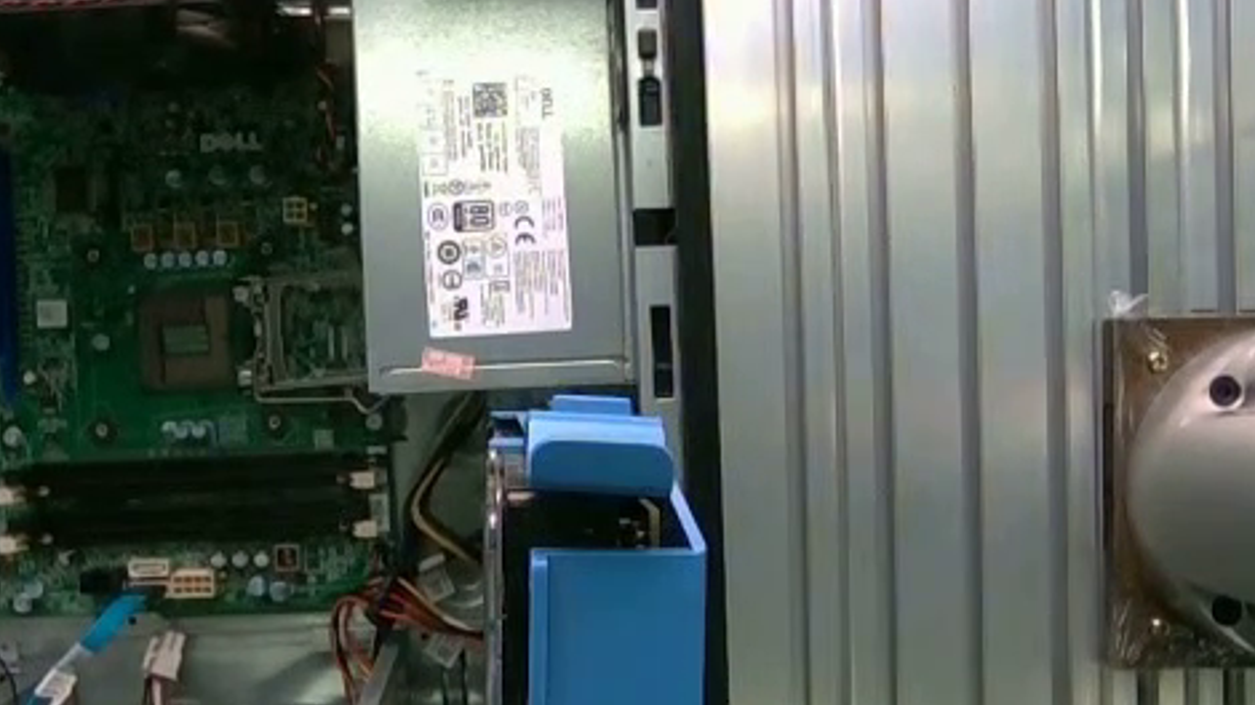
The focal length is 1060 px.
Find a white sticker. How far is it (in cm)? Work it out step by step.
Location: (492, 164)
Opposite edges: (485, 77), (501, 336)
Size in the image = sqrt((501 - 485)**2 + (336 - 77)**2) = 259 px
True size ~ 7.7 cm
Distance from the camera = focal length * true size / size in the image = 1060 * 7.7 / 259 = 31.5 cm
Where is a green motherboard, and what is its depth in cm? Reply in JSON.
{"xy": [94, 311], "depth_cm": 45.2}
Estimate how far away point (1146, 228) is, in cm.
47.4
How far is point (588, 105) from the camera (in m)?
0.312
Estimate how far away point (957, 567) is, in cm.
47.8
